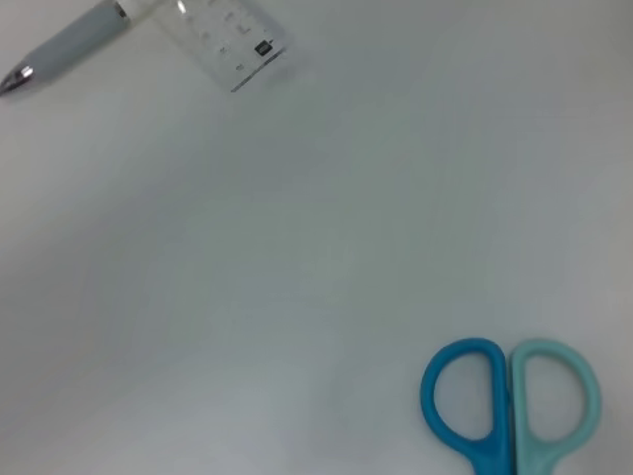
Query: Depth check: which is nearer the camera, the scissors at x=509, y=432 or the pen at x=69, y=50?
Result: scissors
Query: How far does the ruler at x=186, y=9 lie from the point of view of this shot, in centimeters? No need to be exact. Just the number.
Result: 29
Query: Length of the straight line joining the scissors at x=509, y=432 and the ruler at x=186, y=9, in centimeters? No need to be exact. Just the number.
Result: 18
